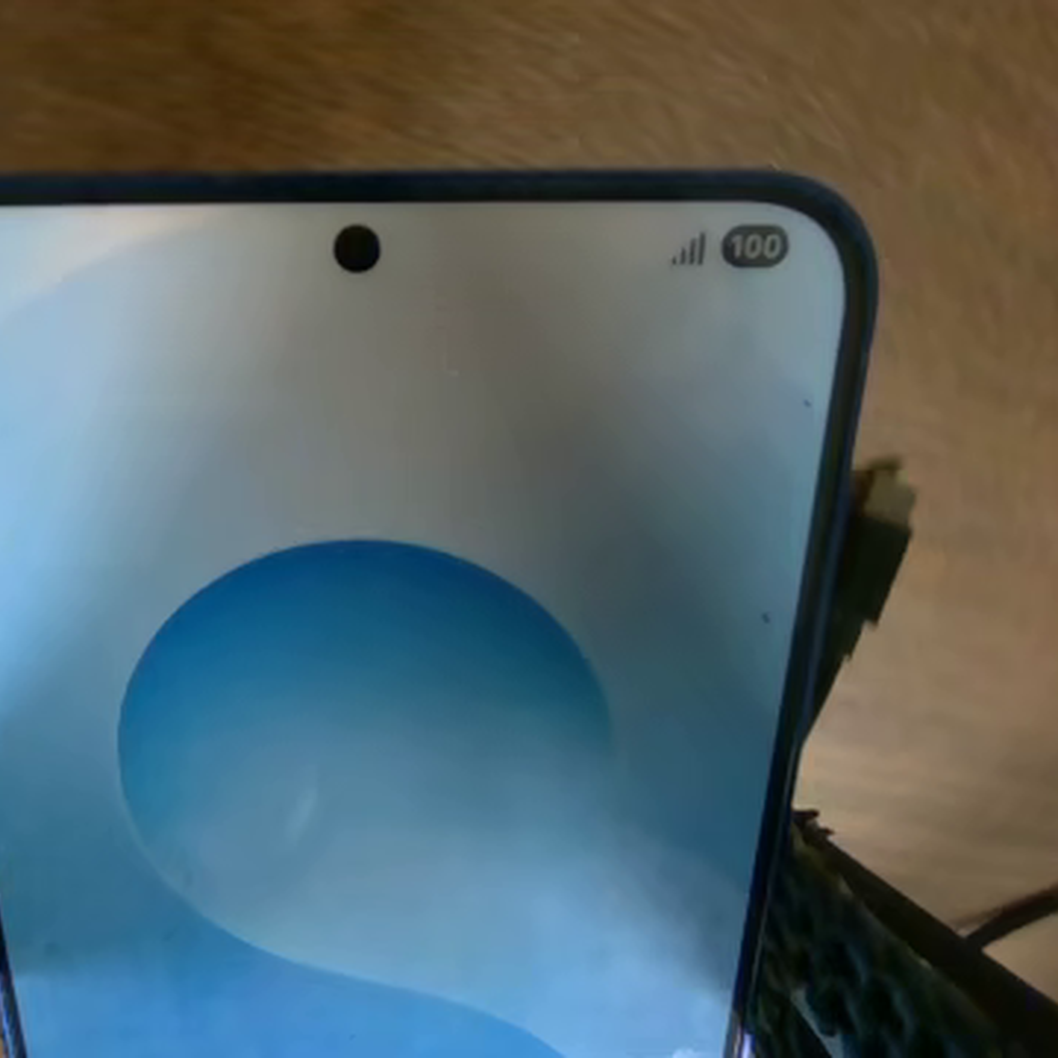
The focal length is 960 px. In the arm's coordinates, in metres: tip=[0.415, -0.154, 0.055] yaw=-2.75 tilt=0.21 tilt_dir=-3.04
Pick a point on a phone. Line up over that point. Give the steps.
Phone: at (368, 445)
Where the gripper would land: (383, 869)
Offset right in the image ≈ -0.001 m
Offset up in the image ≈ 0.045 m
Image right, in the arm's axes = (cos(yaw), sin(yaw)) = (cos(-2.75), sin(-2.75)) = (-0.924, -0.382)
Image up, in the arm's axes = (-sin(yaw), cos(yaw)) = (0.382, -0.924)
Move = offset right · image right + offset up · image up = -0.001 · (-0.924, -0.382) + 0.045 · (0.382, -0.924) = (0.018, -0.041) m
New position = tip + move = (0.415, -0.154) + (0.018, -0.041) = (0.433, -0.195) m
Length of the move = √(0.018² + (-0.041)²) = 0.045 m
Lined up before moving (within 0.02 m)? 0.045 ≥ 0.02, so no
